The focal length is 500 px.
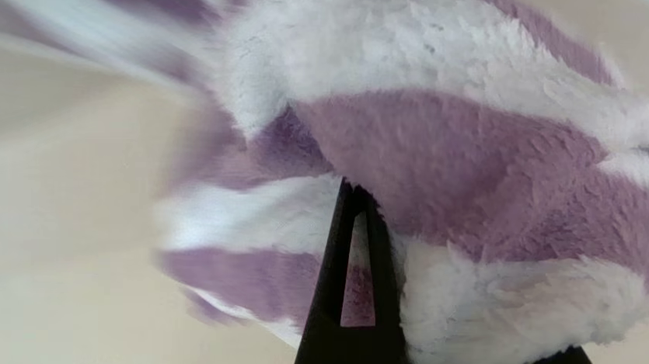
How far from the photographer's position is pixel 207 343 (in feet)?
0.839

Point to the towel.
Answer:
[465,164]

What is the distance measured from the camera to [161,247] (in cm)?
25.6

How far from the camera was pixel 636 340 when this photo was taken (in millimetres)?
203

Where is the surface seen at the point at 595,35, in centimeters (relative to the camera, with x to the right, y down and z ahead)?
(11.1, -6.0, 19.4)

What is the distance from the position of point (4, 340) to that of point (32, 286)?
3.7 cm

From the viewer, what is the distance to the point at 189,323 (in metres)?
0.258

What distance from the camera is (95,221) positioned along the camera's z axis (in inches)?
10.41

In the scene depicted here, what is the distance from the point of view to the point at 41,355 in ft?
0.936

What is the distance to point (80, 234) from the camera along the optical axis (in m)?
0.269

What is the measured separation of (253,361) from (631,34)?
226 mm

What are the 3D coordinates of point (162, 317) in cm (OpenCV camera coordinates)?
(-8.2, 6.9, 26.3)

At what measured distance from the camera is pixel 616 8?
0.631 ft
